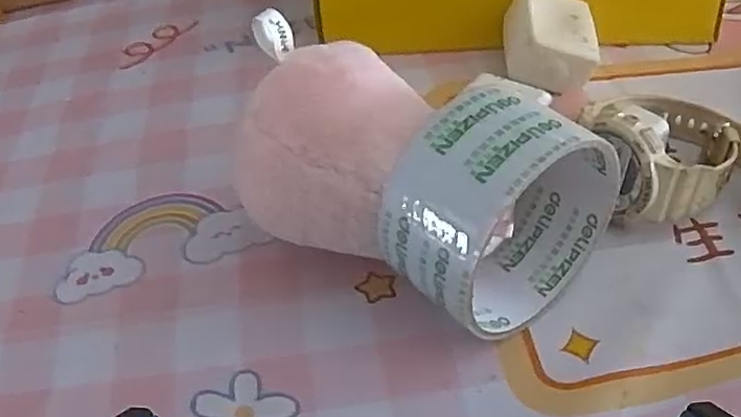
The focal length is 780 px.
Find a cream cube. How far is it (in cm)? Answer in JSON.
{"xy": [552, 33], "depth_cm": 38.7}
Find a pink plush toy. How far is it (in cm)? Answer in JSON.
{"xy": [306, 152], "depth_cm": 27.0}
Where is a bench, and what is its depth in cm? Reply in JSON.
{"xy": [3, 235], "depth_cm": 34.1}
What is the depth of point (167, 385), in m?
0.279
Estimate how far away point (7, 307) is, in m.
0.308
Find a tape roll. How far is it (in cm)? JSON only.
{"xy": [489, 204], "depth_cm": 24.1}
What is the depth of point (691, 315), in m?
0.297
